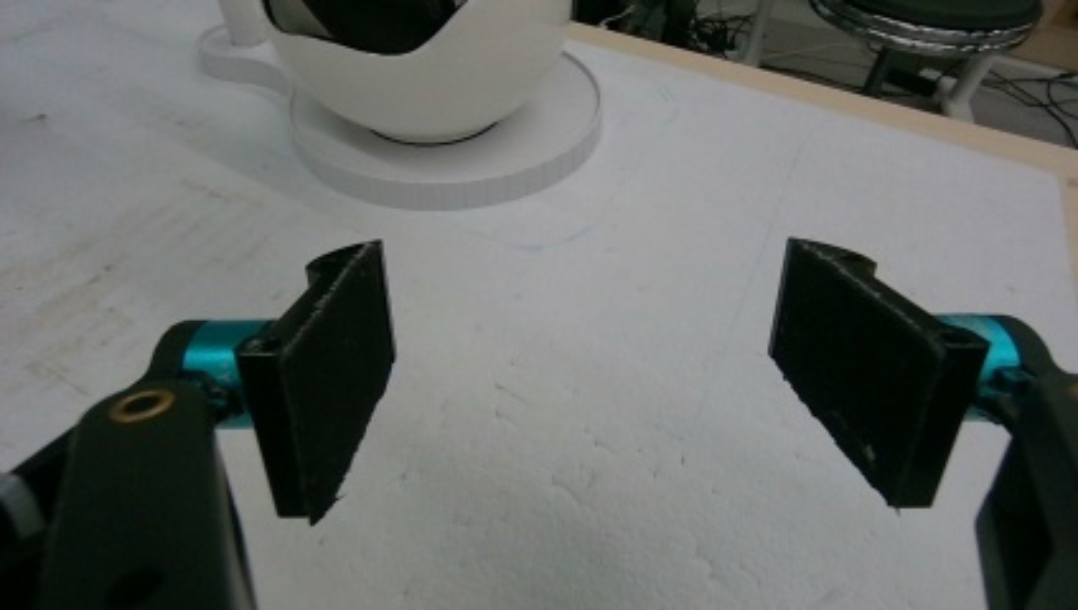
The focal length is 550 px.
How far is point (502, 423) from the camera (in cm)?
18.1
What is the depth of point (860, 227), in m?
0.25
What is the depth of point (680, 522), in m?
0.16
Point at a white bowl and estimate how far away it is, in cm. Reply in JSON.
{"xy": [428, 95], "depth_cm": 22.0}
